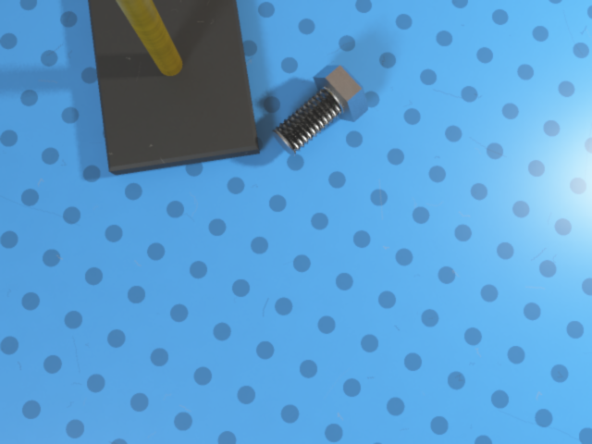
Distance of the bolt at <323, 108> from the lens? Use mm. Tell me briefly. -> About 272 millimetres from the camera.
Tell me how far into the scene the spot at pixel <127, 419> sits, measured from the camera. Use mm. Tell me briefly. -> Close to 275 millimetres.
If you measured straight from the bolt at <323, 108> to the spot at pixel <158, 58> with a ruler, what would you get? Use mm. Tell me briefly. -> Approximately 93 millimetres.
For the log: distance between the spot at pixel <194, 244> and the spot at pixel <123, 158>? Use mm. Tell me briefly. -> Around 64 millimetres.
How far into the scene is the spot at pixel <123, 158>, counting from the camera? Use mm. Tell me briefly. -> 275 millimetres from the camera.
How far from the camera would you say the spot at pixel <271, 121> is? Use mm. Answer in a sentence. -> It's roughly 294 millimetres from the lens.
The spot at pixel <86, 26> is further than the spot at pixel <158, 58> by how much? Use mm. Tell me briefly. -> 40 millimetres.
